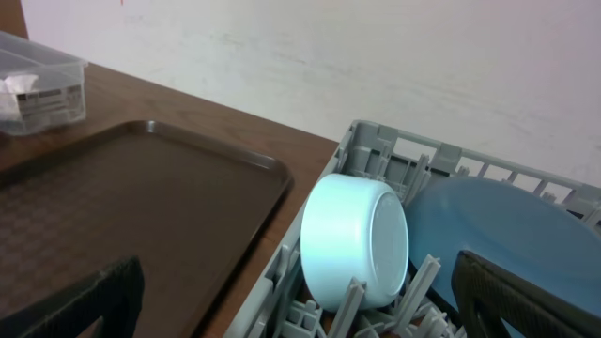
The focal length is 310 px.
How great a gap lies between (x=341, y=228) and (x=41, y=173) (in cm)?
38.6

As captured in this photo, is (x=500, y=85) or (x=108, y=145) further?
(x=500, y=85)

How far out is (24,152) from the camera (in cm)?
41.0

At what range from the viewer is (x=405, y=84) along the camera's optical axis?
54.9 cm

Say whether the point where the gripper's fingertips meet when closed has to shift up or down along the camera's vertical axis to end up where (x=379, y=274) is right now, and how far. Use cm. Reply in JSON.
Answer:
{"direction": "down", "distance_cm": 4.4}

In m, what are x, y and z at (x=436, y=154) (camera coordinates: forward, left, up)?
(0.459, -0.209, 0.020)

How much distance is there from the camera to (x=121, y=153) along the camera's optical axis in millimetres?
448

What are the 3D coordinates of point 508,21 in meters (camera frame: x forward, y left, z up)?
(0.462, -0.323, 0.224)

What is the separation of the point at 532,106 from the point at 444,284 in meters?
0.543

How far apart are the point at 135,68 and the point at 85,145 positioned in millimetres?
386

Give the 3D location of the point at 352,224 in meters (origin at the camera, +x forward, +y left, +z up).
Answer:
(0.225, -0.041, -0.042)

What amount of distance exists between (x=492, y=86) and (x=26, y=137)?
72.9 centimetres

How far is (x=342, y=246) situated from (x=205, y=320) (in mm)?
136

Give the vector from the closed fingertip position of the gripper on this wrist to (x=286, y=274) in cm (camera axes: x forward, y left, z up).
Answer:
(13.0, 0.8, -4.4)

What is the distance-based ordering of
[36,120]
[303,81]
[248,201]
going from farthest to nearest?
1. [303,81]
2. [36,120]
3. [248,201]

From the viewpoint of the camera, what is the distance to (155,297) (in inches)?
10.41

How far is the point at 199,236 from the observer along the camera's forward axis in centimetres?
33.5

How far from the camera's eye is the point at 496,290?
0.235ft

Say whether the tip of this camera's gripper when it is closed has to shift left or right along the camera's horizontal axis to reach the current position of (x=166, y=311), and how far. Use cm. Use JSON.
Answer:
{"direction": "left", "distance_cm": 11.0}

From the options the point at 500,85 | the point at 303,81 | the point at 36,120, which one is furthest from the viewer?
the point at 303,81

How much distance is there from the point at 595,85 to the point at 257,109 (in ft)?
1.905

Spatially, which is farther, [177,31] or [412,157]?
[177,31]

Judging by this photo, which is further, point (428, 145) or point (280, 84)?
point (280, 84)

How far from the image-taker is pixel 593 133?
48.1 centimetres

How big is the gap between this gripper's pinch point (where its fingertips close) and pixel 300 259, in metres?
0.149

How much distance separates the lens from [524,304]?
0.064 metres

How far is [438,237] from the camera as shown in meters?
0.264
